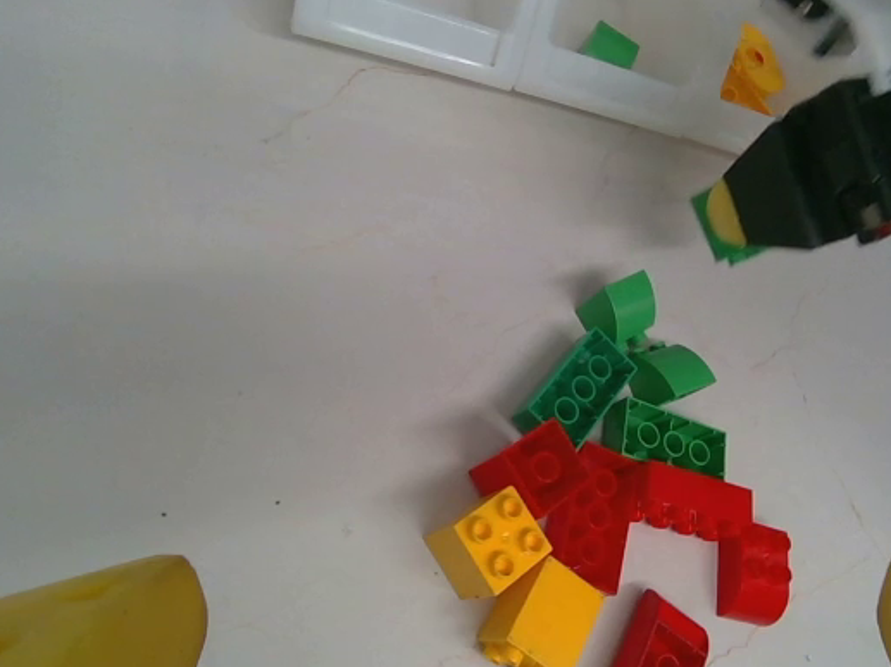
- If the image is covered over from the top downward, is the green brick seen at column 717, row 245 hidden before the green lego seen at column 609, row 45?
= no
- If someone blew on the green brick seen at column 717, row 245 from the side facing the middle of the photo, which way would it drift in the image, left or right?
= right
